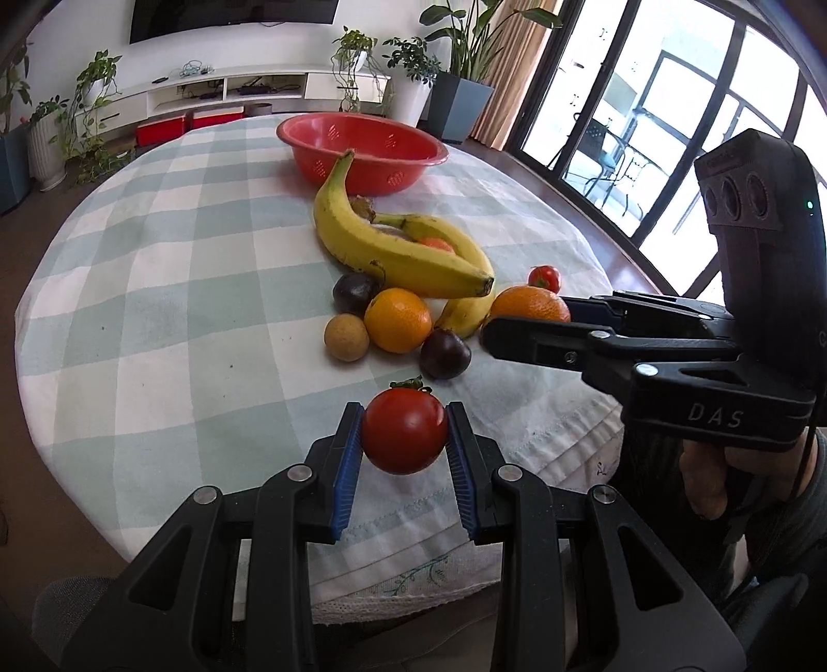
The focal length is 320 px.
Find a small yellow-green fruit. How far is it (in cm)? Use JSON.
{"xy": [346, 334], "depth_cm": 17.5}
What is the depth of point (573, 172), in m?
2.047
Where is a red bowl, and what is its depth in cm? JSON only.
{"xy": [394, 152], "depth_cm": 38.4}
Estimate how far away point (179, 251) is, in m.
0.206
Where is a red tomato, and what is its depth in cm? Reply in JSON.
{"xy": [403, 423], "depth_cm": 10.3}
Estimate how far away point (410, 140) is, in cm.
36.9
